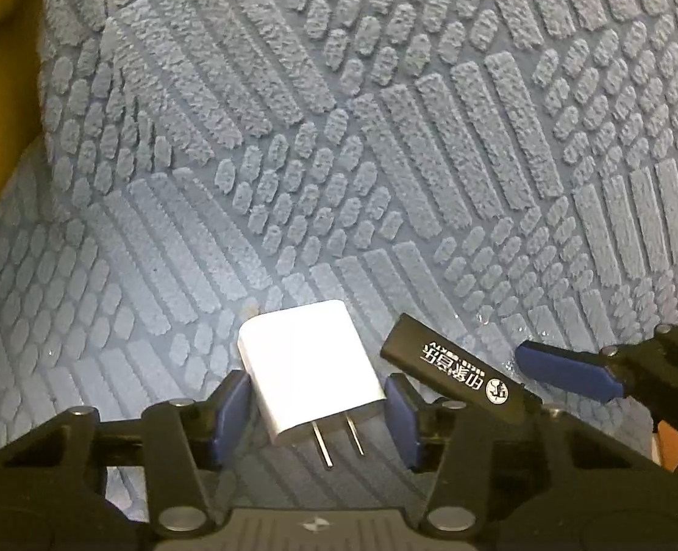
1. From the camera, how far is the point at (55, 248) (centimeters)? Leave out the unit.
16.6
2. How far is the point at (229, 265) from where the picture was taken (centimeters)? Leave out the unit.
19.2
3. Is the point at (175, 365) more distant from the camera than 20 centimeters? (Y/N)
N
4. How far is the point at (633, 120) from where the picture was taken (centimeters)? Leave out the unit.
13.6
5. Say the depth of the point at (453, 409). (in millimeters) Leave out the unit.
106
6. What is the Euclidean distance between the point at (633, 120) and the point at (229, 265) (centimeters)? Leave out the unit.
17.3
